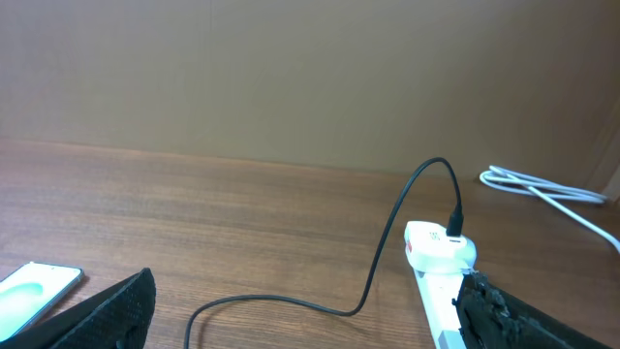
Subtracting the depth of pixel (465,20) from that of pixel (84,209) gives -0.069 m.
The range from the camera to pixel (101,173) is 0.553 m.
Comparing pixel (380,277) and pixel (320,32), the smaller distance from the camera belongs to pixel (380,277).
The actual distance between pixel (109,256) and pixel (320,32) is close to 0.459 m.
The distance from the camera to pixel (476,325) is 0.085 m.
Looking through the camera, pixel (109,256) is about 0.365 m away.
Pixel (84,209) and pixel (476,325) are 0.515 m apart.
